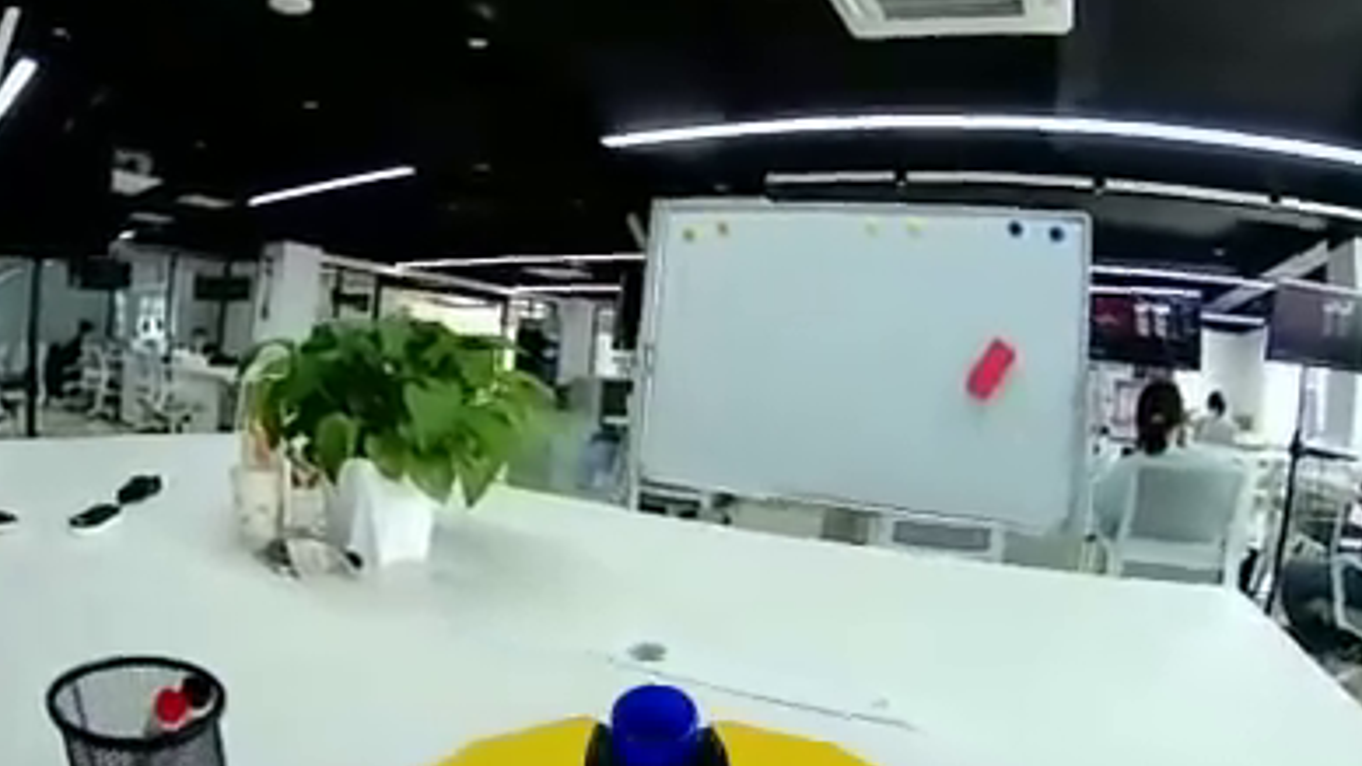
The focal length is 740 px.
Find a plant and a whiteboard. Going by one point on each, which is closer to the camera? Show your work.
Plant: at (411, 396), depth ≈ 78.2 cm
Whiteboard: at (817, 334), depth ≈ 141.1 cm
Comparison: 78.2 < 141.1
Answer: plant
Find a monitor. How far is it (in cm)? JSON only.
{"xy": [1143, 327], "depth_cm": 267.8}
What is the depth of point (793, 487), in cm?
143.7
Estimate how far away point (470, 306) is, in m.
5.358
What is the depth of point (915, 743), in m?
0.464
